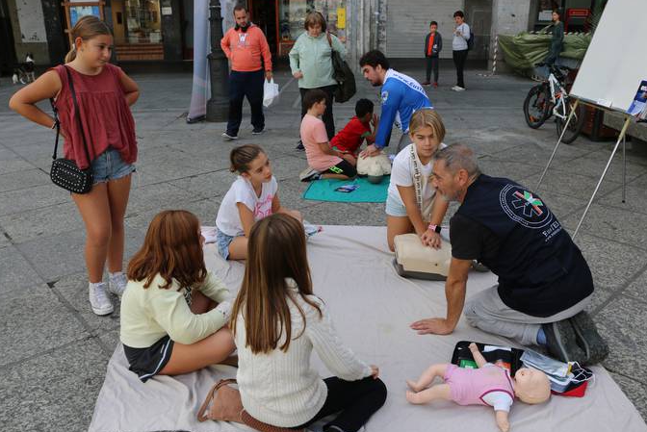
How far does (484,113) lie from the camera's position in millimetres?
10211

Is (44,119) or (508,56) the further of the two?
(508,56)

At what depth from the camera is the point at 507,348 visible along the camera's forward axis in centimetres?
277

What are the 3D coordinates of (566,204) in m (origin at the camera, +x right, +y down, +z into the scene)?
(2.35, -0.11, 5.34)

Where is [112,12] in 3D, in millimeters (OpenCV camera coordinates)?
(-7185, -6907, 18882)

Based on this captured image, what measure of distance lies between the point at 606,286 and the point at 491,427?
1792 mm

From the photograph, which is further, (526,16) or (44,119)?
(526,16)

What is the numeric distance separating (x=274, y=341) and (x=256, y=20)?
17.9 m

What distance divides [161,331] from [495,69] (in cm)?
1559

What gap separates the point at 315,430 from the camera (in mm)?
2346

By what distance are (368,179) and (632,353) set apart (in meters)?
3.51

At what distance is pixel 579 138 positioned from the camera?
8.22 meters

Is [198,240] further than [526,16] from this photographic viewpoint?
No

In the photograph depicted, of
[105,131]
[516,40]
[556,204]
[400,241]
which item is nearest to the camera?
[105,131]

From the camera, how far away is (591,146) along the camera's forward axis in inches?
303

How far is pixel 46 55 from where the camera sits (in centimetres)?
1896

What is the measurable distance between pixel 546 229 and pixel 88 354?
8.14 ft

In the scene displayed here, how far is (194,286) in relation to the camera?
8.99ft

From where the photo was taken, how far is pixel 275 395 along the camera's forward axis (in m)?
2.18

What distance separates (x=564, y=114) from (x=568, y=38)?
5.90 metres

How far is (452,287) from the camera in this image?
2830mm

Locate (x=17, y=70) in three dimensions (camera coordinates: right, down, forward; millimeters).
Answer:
(-8626, -4102, 15694)

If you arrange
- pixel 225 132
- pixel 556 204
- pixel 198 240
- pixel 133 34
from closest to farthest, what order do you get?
pixel 198 240
pixel 556 204
pixel 225 132
pixel 133 34
